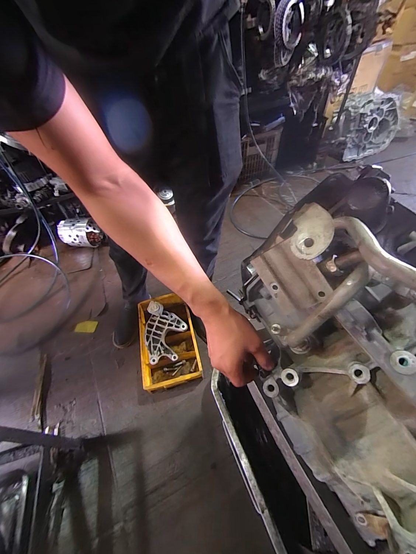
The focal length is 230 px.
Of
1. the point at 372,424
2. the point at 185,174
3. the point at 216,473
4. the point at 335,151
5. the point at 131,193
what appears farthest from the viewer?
the point at 335,151

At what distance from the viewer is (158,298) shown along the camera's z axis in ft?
3.13

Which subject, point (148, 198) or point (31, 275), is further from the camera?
point (31, 275)

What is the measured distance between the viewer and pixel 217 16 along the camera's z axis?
0.38 m

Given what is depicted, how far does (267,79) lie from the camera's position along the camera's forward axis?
44.30 inches

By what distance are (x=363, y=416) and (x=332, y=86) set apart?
1.57 metres

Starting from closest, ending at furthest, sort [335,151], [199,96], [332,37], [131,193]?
[131,193], [199,96], [332,37], [335,151]

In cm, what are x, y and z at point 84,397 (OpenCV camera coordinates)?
(-45.1, 44.1, 83.5)

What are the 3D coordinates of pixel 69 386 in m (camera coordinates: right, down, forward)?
(-0.520, 0.410, 0.856)

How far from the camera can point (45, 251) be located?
1227 millimetres

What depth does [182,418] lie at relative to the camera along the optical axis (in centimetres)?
77.0

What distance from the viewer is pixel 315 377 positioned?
0.29 metres

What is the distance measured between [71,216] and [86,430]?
0.99m

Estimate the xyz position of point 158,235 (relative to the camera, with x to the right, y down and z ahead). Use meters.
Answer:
(-0.071, -0.059, 0.323)

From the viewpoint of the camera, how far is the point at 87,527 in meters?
0.64

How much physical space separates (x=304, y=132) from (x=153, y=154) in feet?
4.20

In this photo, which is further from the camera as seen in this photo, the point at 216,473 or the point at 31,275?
the point at 31,275

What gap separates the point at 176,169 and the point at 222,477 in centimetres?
82.7

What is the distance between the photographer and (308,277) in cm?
23.0

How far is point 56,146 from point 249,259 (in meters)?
0.27

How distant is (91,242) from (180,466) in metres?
1.07

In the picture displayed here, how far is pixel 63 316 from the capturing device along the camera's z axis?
1.00m

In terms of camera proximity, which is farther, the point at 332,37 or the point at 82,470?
the point at 332,37
